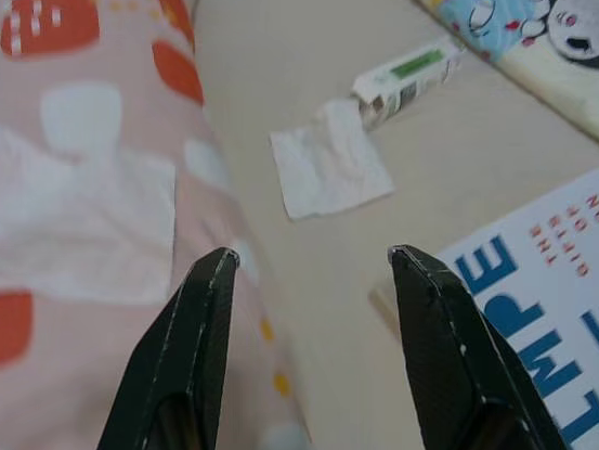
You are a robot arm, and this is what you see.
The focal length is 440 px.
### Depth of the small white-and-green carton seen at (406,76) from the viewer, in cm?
41.6

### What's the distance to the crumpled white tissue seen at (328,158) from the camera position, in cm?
37.8

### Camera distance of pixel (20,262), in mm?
198

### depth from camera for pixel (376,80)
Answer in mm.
408

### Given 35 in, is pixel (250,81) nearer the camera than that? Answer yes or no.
yes

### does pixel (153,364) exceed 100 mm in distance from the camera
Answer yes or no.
no

